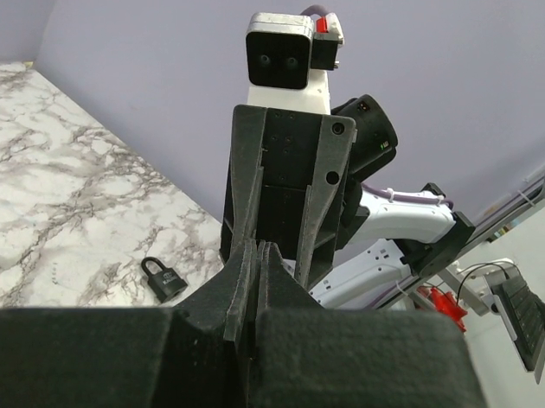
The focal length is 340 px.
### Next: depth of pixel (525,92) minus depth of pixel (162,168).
-23.4 centimetres

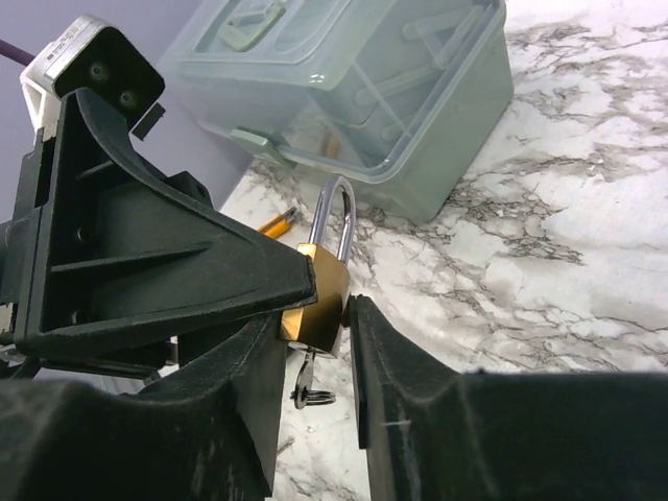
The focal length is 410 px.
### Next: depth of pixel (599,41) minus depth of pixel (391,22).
10.3 centimetres

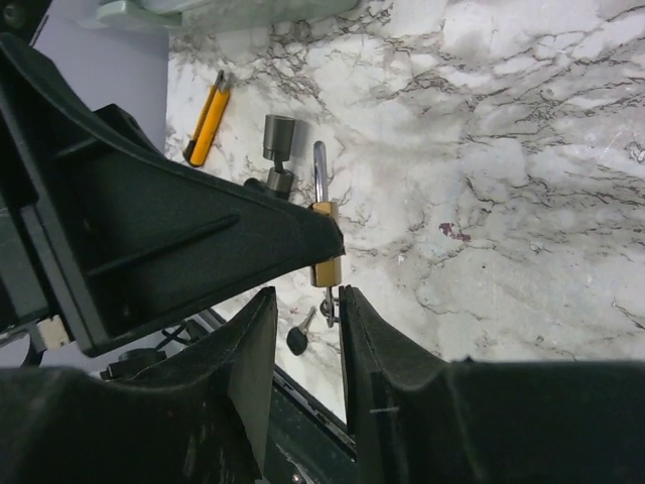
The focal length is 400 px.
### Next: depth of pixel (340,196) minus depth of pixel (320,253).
21.9 centimetres

